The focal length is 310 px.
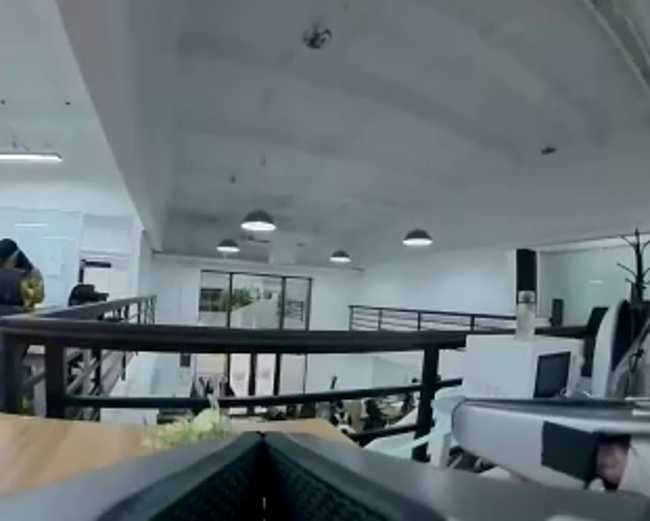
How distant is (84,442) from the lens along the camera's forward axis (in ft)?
1.73

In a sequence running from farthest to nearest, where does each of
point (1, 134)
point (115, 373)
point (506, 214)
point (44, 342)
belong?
point (506, 214) → point (1, 134) → point (115, 373) → point (44, 342)

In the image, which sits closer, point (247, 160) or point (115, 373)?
point (115, 373)

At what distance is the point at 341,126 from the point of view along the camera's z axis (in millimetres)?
4496

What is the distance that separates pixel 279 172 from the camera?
5.89 metres

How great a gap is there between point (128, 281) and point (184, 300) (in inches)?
72.66

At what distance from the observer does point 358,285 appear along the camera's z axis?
8.14 metres

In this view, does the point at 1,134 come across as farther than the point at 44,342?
Yes

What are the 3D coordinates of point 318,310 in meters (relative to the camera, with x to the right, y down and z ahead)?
(-0.139, 1.204, 7.504)

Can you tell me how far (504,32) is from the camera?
2.61 metres

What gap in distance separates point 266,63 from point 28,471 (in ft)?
12.56

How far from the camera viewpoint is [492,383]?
1070mm

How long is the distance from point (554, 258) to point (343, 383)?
227.51 inches

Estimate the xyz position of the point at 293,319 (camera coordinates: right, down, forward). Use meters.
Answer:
(-0.728, 1.388, 7.329)

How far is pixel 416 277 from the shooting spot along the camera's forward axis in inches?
290.15

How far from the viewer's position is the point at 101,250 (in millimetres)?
4617

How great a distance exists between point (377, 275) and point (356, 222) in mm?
1451

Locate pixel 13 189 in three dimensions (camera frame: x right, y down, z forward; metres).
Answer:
(-5.088, -1.321, 3.681)

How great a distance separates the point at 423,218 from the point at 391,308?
2200 millimetres

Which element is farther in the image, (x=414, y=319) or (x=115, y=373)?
(x=414, y=319)

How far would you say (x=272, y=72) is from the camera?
331.6cm

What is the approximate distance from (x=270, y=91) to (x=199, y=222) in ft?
13.26

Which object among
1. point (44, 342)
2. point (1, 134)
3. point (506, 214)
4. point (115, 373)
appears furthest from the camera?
point (506, 214)
